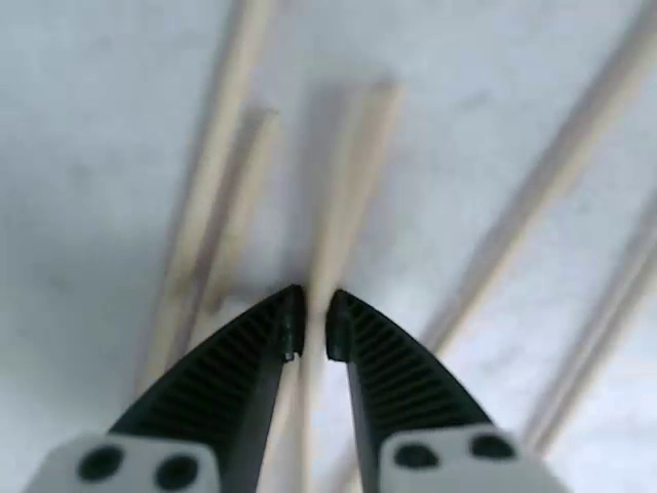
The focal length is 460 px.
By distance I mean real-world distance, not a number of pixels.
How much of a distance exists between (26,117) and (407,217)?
90 mm

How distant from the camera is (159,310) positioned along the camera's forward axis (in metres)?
0.123

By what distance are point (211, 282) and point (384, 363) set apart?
1.98 inches

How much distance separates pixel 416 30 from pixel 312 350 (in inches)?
3.32

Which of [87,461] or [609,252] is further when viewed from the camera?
[609,252]

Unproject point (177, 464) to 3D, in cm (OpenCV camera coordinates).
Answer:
(-2.6, 3.5, 7.4)

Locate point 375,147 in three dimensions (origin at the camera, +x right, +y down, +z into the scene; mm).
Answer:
(8, -23, 107)

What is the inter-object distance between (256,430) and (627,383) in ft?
0.339

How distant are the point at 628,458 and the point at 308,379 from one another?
9.9 cm

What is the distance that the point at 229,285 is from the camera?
12.2 centimetres

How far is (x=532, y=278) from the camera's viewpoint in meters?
0.119

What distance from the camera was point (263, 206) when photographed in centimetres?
11.4

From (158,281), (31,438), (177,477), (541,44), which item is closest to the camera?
(177,477)

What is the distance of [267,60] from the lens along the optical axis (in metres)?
0.100

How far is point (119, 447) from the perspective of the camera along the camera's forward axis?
0.247ft

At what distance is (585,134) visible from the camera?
0.344ft

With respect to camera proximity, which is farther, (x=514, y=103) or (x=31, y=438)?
(x=31, y=438)

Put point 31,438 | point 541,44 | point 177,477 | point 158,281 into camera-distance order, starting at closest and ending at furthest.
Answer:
point 177,477
point 541,44
point 158,281
point 31,438

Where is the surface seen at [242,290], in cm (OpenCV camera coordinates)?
(-2.6, 1.2, 12.3)

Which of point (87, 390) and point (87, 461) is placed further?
point (87, 390)

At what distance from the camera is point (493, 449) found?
0.079 metres

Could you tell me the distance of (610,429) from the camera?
13.6 centimetres
